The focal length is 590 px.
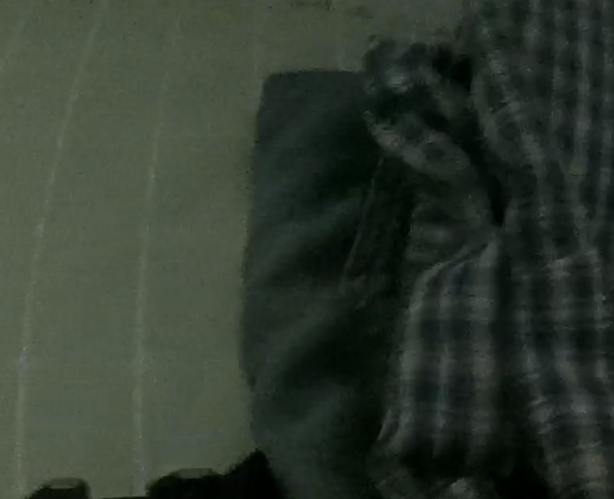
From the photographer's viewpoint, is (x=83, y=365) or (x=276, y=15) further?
(x=276, y=15)

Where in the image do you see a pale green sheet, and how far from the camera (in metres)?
(25, 221), 0.181 metres

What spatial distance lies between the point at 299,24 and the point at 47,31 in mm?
111

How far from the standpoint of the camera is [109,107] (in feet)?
0.688

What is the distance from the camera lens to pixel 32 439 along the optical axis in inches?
5.80

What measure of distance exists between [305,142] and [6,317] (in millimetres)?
104

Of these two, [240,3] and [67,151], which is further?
[240,3]

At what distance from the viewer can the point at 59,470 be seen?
0.474ft

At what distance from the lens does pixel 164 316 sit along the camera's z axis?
0.173 metres

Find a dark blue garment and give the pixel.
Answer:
(311, 285)

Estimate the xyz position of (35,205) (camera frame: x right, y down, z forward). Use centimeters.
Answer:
(-9.2, -1.6, 18.4)

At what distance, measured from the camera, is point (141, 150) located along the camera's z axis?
20.2 cm

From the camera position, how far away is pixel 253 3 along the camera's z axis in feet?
0.834

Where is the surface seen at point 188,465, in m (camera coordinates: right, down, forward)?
(-0.034, 0.057, 0.152)

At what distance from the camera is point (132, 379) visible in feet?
0.529

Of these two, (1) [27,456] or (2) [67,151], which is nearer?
(1) [27,456]

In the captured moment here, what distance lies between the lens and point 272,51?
239 millimetres

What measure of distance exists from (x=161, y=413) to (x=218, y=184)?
0.260ft

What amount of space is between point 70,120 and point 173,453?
12.5 centimetres
